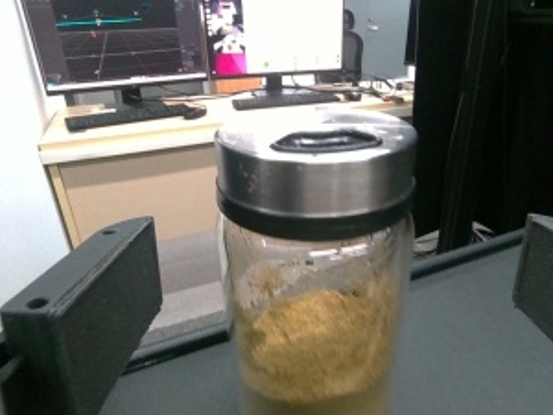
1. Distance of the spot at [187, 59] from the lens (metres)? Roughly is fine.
The depth is 1.62 m.
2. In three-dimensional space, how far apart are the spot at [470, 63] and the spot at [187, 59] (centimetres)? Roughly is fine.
It's about 106 cm.
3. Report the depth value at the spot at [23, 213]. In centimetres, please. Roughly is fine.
About 126 cm.
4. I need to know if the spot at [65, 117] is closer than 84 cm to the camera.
nope
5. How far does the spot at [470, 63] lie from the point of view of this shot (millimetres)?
Depth: 1309 mm.
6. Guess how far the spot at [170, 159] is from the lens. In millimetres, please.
Estimated at 1394 mm.
